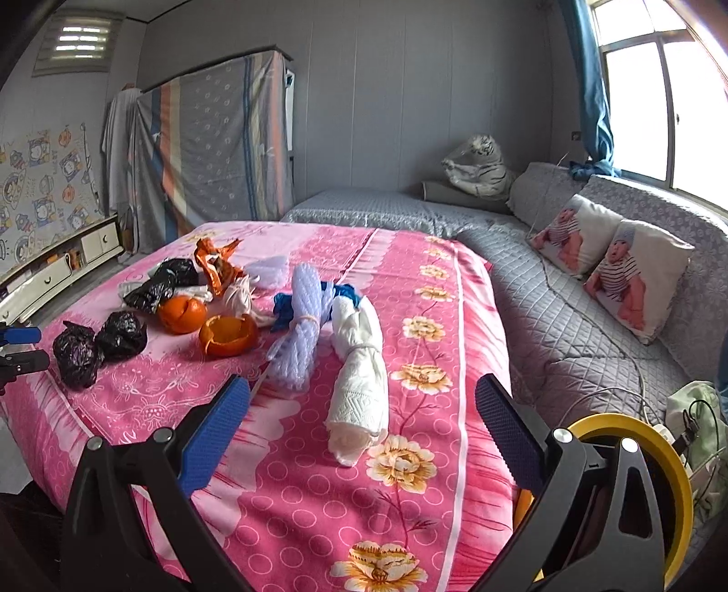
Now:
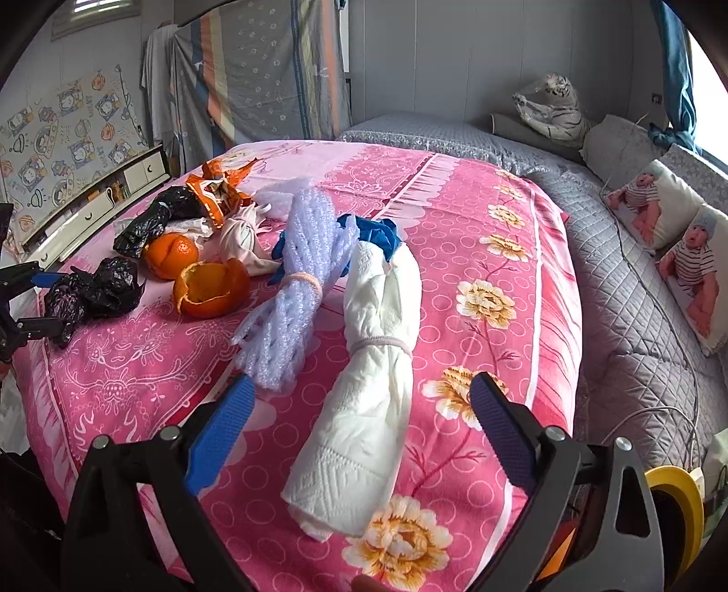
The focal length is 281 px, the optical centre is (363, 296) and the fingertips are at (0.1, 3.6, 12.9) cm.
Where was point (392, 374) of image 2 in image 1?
[373, 360]
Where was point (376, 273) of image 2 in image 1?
[352, 312]
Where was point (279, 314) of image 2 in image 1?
[300, 337]
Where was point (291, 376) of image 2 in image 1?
[308, 379]
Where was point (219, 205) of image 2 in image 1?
[218, 276]
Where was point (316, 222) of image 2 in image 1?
[312, 284]
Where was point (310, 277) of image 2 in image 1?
[313, 317]
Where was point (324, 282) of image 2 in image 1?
[319, 322]
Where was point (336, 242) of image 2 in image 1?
[323, 297]
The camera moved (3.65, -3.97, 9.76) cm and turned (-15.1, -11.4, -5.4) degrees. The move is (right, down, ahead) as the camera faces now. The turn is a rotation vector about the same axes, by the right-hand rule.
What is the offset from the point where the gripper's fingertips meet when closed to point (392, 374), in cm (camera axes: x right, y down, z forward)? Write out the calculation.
In image 1: (373, 360)
Lens distortion: small
Corrected for the turn = (373, 360) rotated by (15.1, 11.4, 5.4) degrees = (427, 289)
Parallax in y = 289 - 374 = -85 px
Pixels from centre = 289 - 296 = -7 px
Depth = (focal length * move down - pixels from centre * move ahead) / parallax = (281 * (-3.97) - (-7) * 9.76) / (-85) = (-1115.57 - (-68.32)) / (-85) = -1047.25 / (-85) = 12.3 cm
Right of the camera: about 1.3 cm
Down from the camera: about 3.6 cm
Offset = (right, down, depth) - fingertips = (1.3, 3.6, 12.3) - (0.1, 3.6, 12.9) = (1.2, 0.0, -0.6) cm
Is that point where the fingertips would close? yes
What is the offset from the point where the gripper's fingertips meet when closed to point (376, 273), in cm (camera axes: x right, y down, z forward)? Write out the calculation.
In image 1: (352, 312)
Lens distortion: small
Corrected for the turn = (352, 312) rotated by (15.1, 11.4, 5.4) degrees = (411, 238)
Parallax in x = 411 - 376 = 35 px
Pixels from centre = 411 - 363 = 48 px
Depth = (focal length * move right - pixels from centre * move ahead) / parallax = (281 * 3.65 - 48 * 9.76) / 35 = (1025.65 - 468.48) / 35 = 557.17 / 35 = 15.9 cm
Right of the camera = (x - centre x) * depth / focal length = (376 - 363) * 15.9 / 281 = 0.7 cm
Down from the camera = (y - centre y) * depth / focal length = (273 - 296) * 15.9 / 281 = -1.3 cm
Offset = (right, down, depth) - fingertips = (0.7, -1.3, 15.9) - (0.1, 3.6, 12.9) = (0.6, -4.9, 3.0) cm
Is that point where the fingertips would close? no
